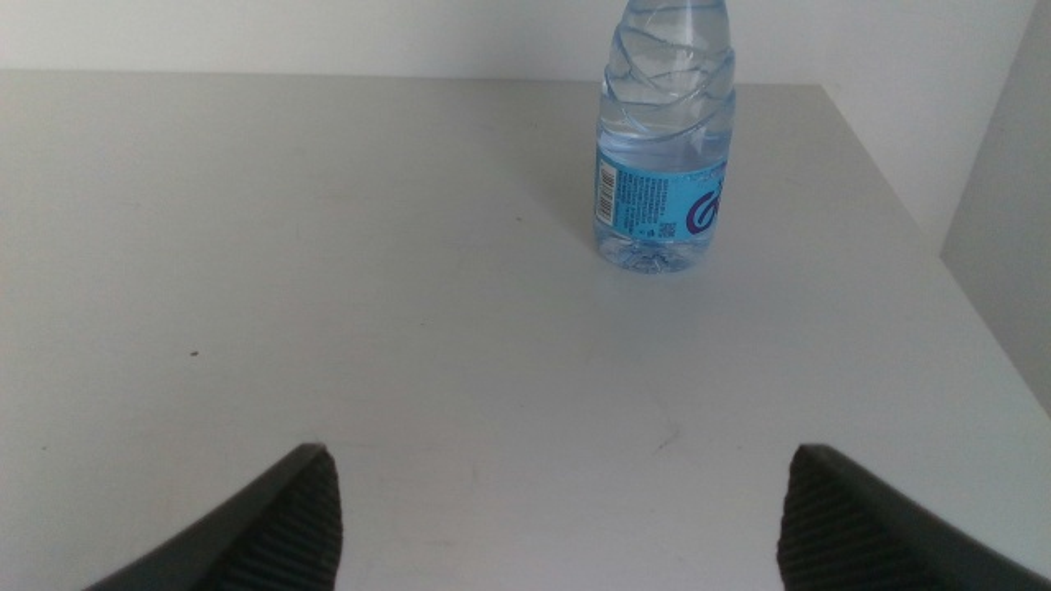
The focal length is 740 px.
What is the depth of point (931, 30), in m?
0.563
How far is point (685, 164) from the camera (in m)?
0.346
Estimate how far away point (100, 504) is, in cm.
27.8
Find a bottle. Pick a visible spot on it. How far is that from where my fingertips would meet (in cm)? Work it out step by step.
Where the fingertips would meet: at (566, 492), depth ≈ 11.9 cm
Bottle: at (665, 109), depth ≈ 33.5 cm
Forward = object depth - fingertip depth = 33.5 - 11.9 = 21.6 cm
Right of the fingertips ≈ 5.7 cm
Down from the fingertips ≈ -11.5 cm
Distance = √(forward² + right² + down²) = √(21.6² + 5.7² + (-11.5)²) = 25.1 cm
